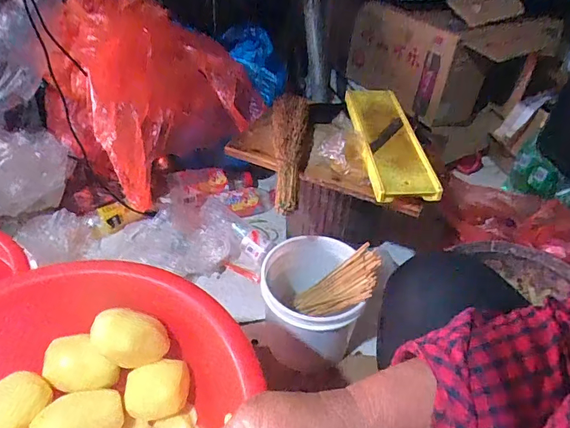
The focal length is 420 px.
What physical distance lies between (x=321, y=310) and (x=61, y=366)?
40.2 centimetres

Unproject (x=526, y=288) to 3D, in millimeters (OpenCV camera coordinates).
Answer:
(482, 148, 842)

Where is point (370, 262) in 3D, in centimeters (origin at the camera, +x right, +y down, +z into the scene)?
(14.6, 8.2, 71.9)

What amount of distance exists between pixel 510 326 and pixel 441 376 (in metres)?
0.073

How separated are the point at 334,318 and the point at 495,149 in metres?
0.814

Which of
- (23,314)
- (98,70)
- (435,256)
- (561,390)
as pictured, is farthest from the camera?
(435,256)

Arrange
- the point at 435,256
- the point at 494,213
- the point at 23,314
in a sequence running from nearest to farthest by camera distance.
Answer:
the point at 23,314, the point at 435,256, the point at 494,213

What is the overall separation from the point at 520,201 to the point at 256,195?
1.997ft

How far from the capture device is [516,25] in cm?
103.0

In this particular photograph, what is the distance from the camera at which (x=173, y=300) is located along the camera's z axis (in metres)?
0.466

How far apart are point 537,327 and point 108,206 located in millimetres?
891

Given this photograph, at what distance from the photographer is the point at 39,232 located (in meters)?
0.893

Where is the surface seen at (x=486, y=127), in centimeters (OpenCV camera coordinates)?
(54.1, -23.1, 113.3)

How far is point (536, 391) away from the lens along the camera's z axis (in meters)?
0.289

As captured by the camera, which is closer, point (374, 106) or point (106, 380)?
point (106, 380)

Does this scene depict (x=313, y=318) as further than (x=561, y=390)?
Yes

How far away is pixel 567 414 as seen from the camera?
23.1 centimetres

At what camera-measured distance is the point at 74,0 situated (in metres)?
0.857

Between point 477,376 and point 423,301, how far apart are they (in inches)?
22.71

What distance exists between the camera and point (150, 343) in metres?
0.449

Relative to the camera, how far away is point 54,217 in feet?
2.969

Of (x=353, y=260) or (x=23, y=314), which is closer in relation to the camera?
(x=23, y=314)

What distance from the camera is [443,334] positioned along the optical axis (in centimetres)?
31.9
